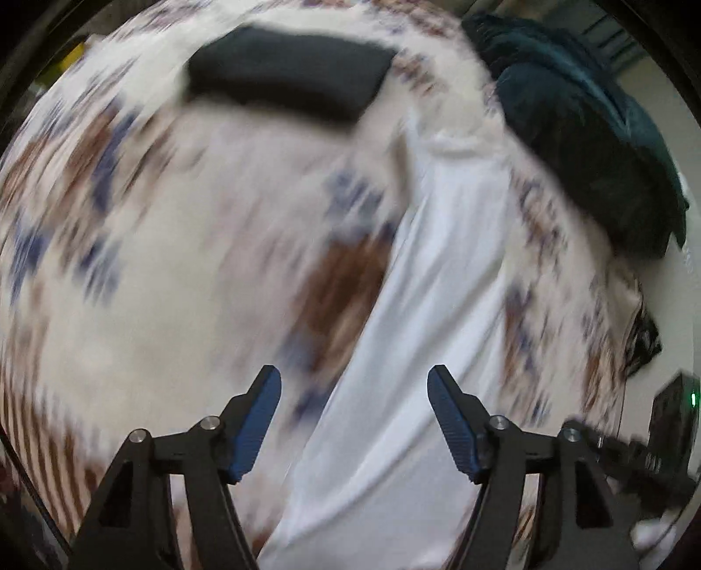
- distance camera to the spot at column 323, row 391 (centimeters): 22.8
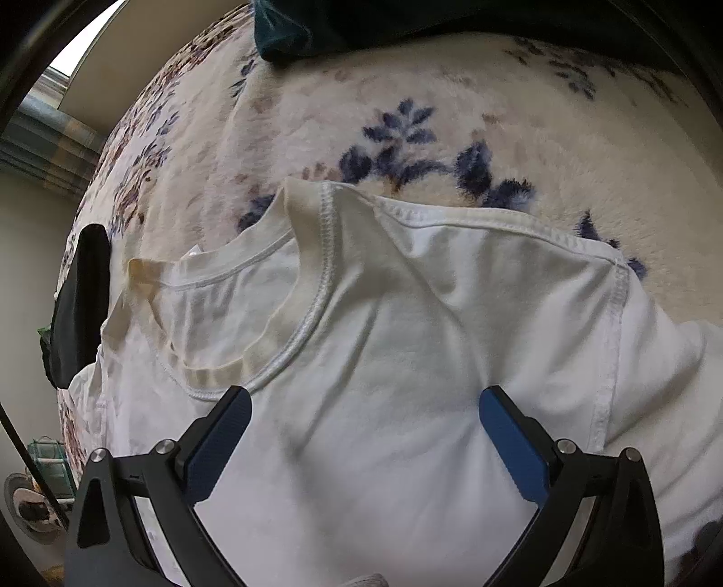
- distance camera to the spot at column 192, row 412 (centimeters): 14.8
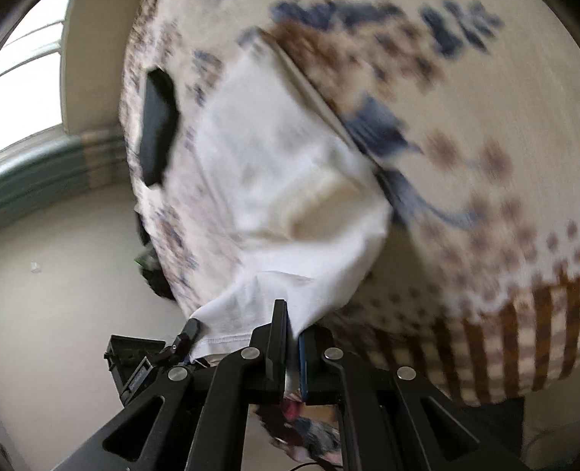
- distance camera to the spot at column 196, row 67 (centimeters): 29.9
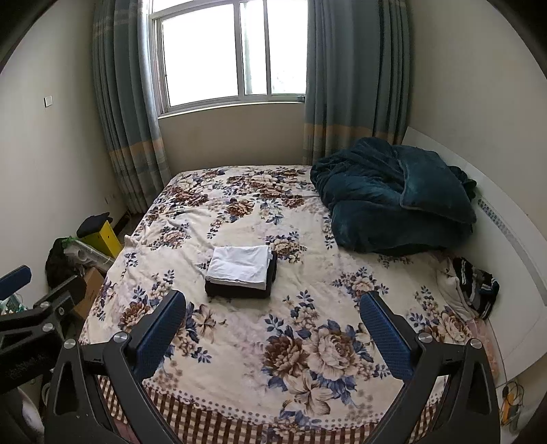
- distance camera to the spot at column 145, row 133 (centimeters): 161.0
